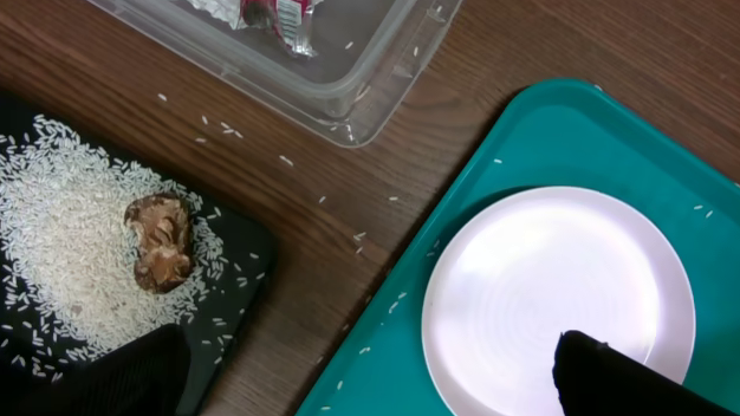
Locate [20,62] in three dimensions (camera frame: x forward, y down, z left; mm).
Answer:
(271, -103, 246)

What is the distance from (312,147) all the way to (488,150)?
0.410 feet

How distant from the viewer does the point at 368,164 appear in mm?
276

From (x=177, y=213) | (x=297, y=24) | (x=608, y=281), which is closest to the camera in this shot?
(x=297, y=24)

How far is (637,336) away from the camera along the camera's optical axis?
276 millimetres

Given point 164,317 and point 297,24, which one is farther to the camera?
point 164,317

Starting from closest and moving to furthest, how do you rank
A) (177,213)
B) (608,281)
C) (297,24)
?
(297,24) → (177,213) → (608,281)

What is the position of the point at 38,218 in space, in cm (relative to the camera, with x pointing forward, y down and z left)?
(26.7, 0.7, 23.1)

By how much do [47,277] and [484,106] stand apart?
1.088 ft

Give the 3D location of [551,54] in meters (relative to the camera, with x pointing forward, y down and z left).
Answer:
(0.280, -0.113, -0.134)

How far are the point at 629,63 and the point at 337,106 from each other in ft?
0.719

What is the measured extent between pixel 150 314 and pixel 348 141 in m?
0.185

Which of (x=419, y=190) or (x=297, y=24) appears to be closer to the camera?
(x=297, y=24)

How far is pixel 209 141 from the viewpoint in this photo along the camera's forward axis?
0.274m

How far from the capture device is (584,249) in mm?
276

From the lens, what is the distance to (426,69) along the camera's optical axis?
27.7cm

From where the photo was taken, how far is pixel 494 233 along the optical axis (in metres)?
0.274

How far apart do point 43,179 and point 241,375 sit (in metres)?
0.196

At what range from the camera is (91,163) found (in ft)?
0.882

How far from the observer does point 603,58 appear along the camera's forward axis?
0.281 m

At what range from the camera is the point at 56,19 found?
271mm

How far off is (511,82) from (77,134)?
311mm

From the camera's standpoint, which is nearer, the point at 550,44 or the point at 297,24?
the point at 297,24
